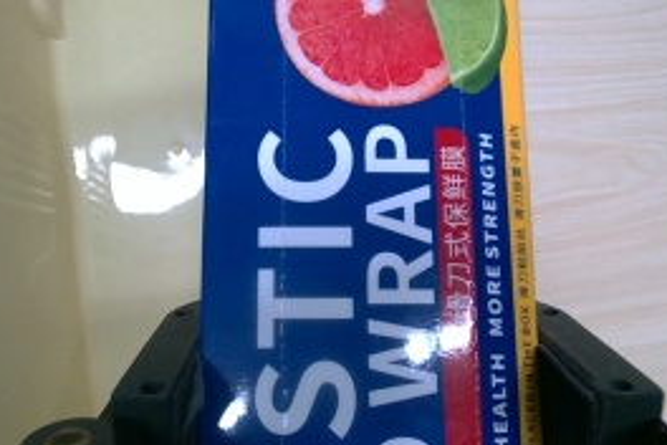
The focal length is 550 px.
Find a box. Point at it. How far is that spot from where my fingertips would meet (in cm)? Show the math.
Where the fingertips would meet: at (355, 340), depth ≈ 11.4 cm
Box: at (360, 314), depth ≈ 8.5 cm
Ahead = object depth - fingertip depth = 8.5 - 11.4 = -2.9 cm
Right of the fingertips ≈ -0.2 cm
Down from the fingertips ≈ -0.6 cm
Total distance = sqrt(ahead^2 + right^2 + down^2) = sqrt((-2.9)^2 + (-0.2)^2 + (-0.6)^2) = 3.0 cm
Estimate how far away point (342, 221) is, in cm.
8.7
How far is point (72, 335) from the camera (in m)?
0.32
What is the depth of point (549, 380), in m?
0.08
